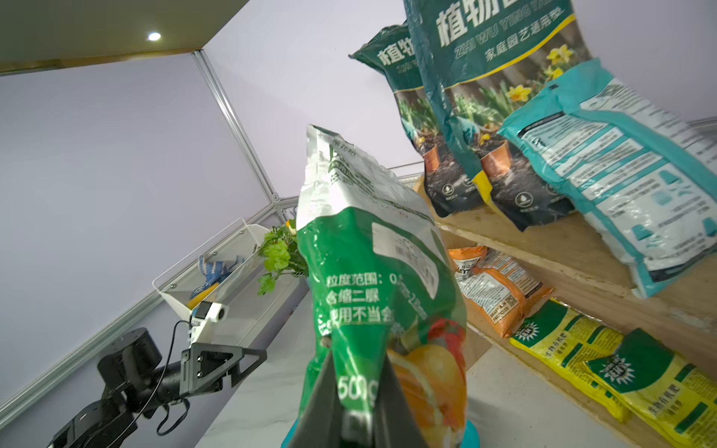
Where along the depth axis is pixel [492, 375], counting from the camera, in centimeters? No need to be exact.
Around 59 cm.
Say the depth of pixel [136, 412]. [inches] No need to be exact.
Around 16 in.
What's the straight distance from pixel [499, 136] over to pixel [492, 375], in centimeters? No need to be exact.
Around 55 cm.
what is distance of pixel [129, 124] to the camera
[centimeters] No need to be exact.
Around 69 cm.
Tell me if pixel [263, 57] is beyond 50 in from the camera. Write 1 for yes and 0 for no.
0
